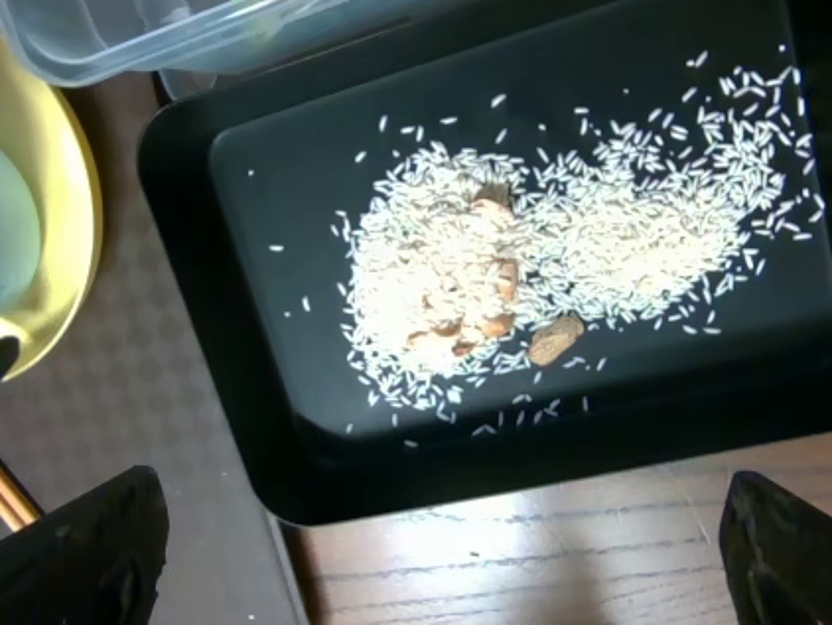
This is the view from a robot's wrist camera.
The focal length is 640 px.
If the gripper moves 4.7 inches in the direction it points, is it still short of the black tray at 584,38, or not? yes
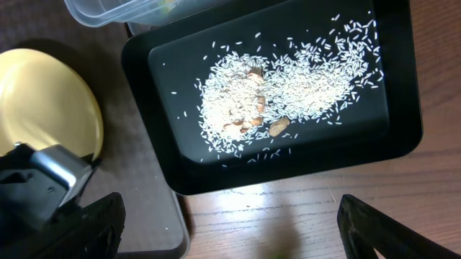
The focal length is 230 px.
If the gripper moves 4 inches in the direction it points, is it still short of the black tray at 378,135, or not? yes
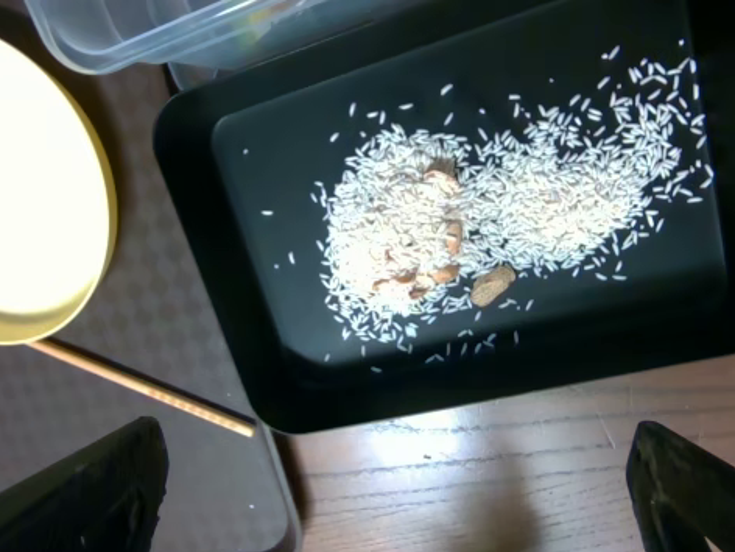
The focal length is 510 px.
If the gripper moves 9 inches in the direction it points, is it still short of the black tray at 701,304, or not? no
